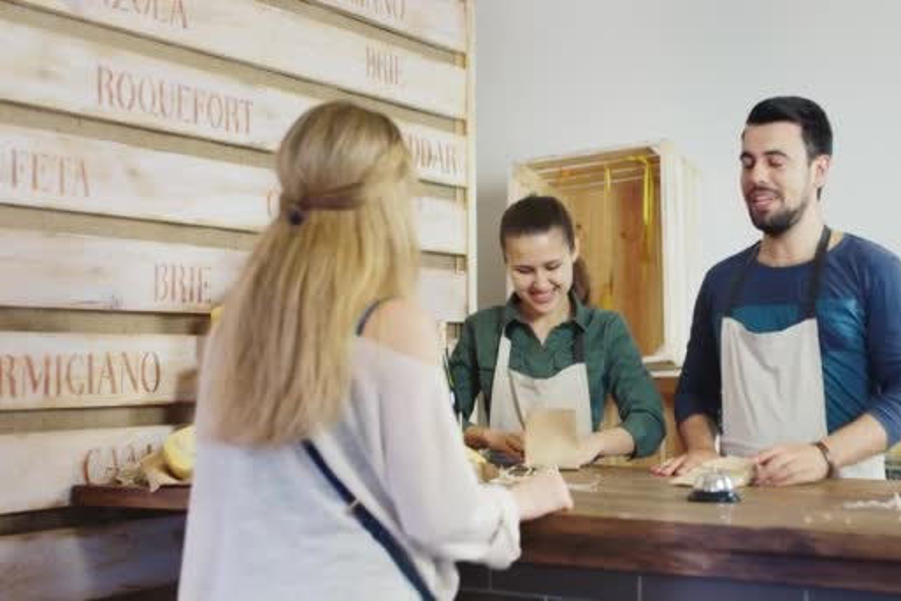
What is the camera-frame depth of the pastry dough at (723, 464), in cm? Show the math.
Edge pixels: (670, 479), (750, 480)
Physical span parallel to the image plane ≈ 15.6 cm
Span in the image = √((750 − 670)² + (480 − 479)²) = 80 px
Focal length ≈ 1210 px
Distance from the camera = focal length × physical span ÷ span in the image = 1210 × 15.6 ÷ 80 = 235.9 cm
